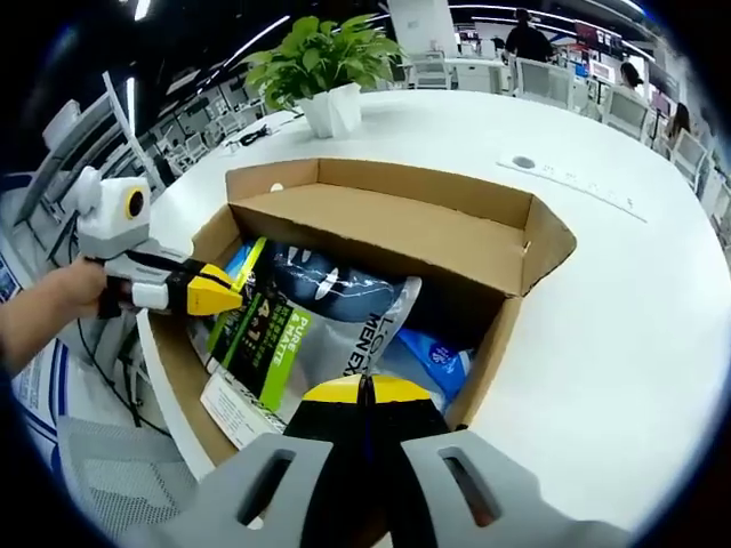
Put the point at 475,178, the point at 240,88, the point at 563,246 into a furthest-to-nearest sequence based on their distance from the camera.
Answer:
1. the point at 240,88
2. the point at 475,178
3. the point at 563,246

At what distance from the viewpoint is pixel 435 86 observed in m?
2.27

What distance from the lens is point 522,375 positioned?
144mm

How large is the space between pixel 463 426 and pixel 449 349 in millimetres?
70

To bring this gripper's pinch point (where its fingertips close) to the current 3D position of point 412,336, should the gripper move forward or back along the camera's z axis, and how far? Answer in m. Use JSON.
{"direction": "forward", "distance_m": 0.019}

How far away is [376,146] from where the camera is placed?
438 mm

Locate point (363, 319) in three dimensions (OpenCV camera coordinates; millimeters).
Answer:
(-2, 29, 143)

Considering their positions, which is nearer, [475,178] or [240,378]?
[240,378]

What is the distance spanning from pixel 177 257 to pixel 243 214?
8.6cm

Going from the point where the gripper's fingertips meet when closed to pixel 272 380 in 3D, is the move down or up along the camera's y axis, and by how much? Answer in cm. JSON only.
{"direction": "down", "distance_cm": 2.1}

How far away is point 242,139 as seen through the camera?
808mm

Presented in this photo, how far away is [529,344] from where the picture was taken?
15.7cm

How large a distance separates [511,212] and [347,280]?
7.04 inches

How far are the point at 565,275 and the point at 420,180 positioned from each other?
189 mm

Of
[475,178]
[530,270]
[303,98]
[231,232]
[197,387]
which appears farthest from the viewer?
[303,98]

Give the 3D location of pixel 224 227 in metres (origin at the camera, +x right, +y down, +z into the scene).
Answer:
(-0.167, -0.051, 0.245)

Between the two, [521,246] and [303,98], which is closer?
[521,246]

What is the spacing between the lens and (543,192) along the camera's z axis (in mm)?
254

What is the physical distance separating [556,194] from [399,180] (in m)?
0.23

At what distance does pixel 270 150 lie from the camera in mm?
646

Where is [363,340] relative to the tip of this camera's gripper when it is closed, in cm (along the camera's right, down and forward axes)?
(-1.3, -1.4, 1.1)

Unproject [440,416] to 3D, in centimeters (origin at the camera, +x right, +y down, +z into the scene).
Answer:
(2.5, 5.0, 7.0)

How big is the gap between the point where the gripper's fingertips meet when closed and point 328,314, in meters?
0.05

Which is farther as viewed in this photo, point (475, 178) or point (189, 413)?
point (475, 178)

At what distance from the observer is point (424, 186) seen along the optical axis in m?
0.26

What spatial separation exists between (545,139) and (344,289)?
517mm

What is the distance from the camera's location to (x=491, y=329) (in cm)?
10.7
